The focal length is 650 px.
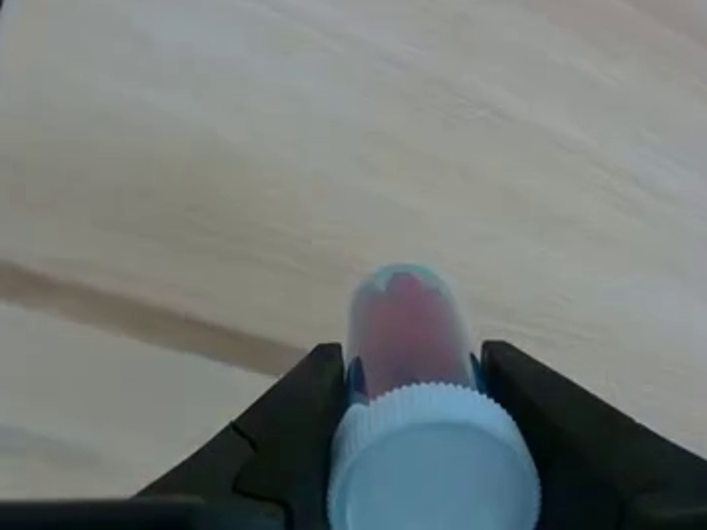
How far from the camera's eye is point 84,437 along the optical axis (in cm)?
22.9

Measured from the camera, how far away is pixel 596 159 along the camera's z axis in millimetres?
205

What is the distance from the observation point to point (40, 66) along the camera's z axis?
0.16m

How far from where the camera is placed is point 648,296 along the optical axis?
0.22 metres

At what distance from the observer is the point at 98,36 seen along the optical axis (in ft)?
0.54

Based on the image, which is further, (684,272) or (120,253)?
(684,272)

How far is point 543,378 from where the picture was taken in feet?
0.29

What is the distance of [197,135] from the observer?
17.6cm

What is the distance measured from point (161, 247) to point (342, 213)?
0.05 metres

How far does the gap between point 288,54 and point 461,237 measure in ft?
0.24

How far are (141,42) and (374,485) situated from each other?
0.457 feet

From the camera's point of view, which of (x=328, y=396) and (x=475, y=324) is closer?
(x=328, y=396)

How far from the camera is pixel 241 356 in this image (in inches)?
9.32

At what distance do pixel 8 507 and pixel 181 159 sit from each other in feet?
0.49

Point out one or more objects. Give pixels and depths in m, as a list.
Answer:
- pink bottle [404,324]: 0.100 m

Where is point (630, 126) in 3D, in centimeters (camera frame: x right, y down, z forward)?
(8.8, -4.4, 20.5)

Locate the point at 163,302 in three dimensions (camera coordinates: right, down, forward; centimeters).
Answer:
(-5.4, 1.1, 18.3)

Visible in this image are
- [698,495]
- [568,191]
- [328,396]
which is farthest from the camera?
[568,191]
